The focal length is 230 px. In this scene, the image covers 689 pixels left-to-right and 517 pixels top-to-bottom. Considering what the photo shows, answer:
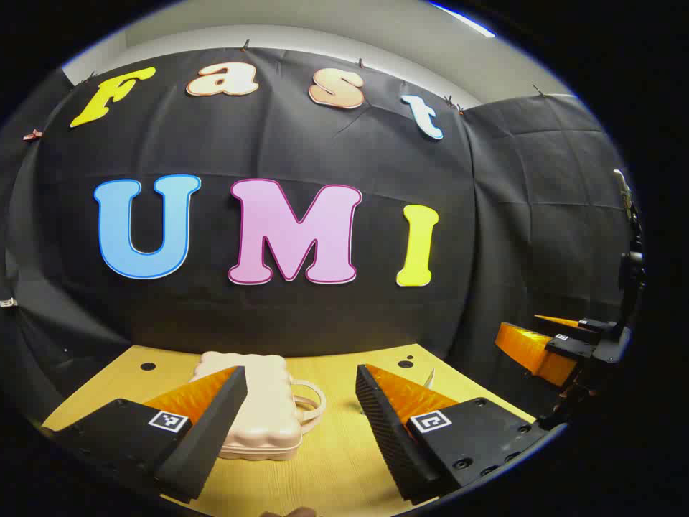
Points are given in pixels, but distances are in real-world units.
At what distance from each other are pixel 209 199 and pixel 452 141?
1005mm

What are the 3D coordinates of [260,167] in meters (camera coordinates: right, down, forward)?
(-0.221, -0.287, 0.566)

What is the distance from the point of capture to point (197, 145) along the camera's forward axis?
0.49 meters

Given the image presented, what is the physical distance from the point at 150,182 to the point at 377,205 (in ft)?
2.25

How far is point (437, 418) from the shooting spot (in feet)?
0.22

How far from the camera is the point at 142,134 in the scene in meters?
0.40

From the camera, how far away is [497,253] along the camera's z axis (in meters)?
0.84

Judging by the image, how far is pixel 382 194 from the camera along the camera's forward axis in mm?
710

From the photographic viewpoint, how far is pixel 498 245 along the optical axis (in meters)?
0.84

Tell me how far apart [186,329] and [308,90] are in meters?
1.00

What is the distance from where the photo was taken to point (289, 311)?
25.91 inches

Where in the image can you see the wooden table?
(331,460)

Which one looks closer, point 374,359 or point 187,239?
point 187,239

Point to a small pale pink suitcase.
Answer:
[263,409]

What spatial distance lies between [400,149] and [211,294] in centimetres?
81.5

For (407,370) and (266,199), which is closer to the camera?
(266,199)

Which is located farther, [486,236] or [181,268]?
[486,236]

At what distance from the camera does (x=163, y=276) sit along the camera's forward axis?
49.4 centimetres

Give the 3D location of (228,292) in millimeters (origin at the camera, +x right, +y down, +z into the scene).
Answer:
(-316, 107, 578)
